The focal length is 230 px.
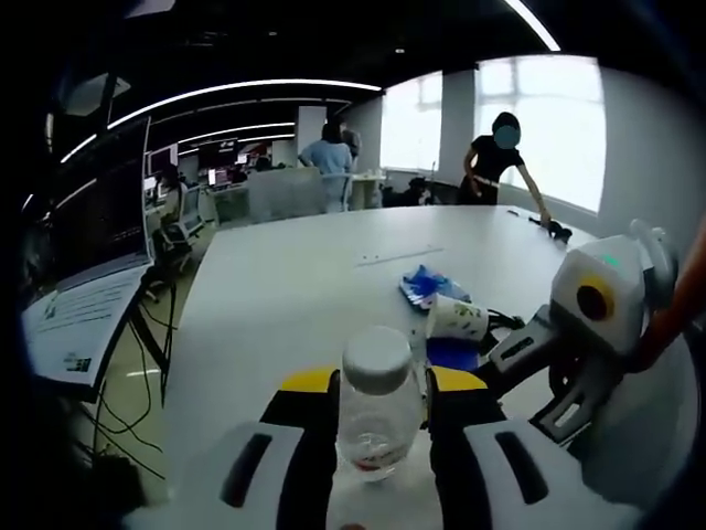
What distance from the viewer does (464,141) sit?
256.7 cm

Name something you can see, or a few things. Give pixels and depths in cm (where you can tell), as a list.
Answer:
- white cap (376, 358): 9.6 cm
- white desk (287, 298): 44.2 cm
- laptop (84, 276)
- crumpled blue wrapper (427, 285): 43.6 cm

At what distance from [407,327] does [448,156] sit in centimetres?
316.2

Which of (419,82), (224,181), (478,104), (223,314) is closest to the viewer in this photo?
(223,314)

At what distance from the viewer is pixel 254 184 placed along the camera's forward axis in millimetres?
1083

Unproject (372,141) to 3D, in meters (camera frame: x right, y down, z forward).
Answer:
(-0.076, -2.725, 4.357)

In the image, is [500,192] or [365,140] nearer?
[500,192]

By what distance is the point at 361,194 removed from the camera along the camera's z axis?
129.00 inches

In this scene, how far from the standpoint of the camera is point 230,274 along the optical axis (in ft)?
1.725

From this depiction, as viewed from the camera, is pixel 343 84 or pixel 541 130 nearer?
pixel 541 130

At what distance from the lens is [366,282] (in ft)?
1.693

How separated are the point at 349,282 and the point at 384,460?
0.416 m

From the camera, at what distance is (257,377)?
267 mm

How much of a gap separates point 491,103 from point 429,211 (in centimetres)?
230.3

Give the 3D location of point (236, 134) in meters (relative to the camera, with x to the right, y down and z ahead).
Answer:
(-3.484, -3.448, 4.313)

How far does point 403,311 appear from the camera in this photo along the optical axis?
16.47 inches

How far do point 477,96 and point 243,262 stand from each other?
10.601 ft

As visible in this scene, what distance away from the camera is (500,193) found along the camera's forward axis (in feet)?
7.753
